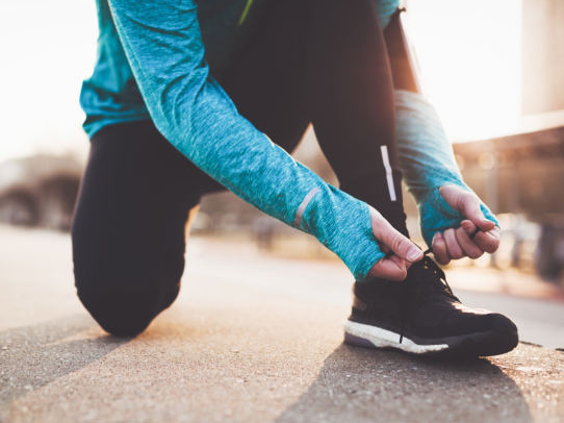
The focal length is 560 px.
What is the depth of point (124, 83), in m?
1.000
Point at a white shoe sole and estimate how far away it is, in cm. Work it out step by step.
Position in the image: (384, 339)
Endpoints: (343, 330), (446, 348)
Apparent size = sqrt((446 - 343)^2 + (348 - 330)^2) = 105 px
Real size: about 15.8 cm
Distance = focal length * real size / apparent size = 560 * 15.8 / 105 = 84.3 cm
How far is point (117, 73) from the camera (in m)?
1.007
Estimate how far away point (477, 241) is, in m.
0.772
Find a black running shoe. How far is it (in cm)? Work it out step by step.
Position in the image: (425, 318)
Endpoints: (354, 305), (516, 334)
Apparent size = sqrt((516 - 354)^2 + (334 - 305)^2) = 165 px
Real size: about 23.5 cm
Distance = focal length * real size / apparent size = 560 * 23.5 / 165 = 79.8 cm
